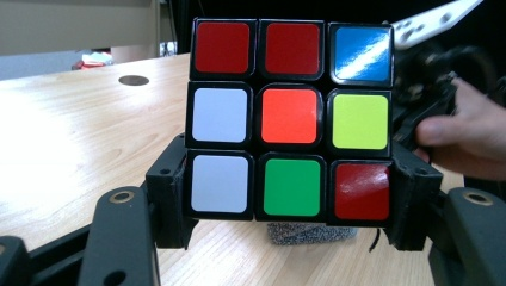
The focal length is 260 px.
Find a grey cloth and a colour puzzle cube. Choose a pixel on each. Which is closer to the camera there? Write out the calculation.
Grey cloth: pixel (289, 234), depth ≈ 22.9 cm
Colour puzzle cube: pixel (289, 129), depth ≈ 7.9 cm
Compare the depths: 7.9 < 22.9
Closer to the camera: colour puzzle cube
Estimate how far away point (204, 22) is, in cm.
7.9
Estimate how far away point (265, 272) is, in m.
0.199
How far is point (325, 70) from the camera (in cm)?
8.0
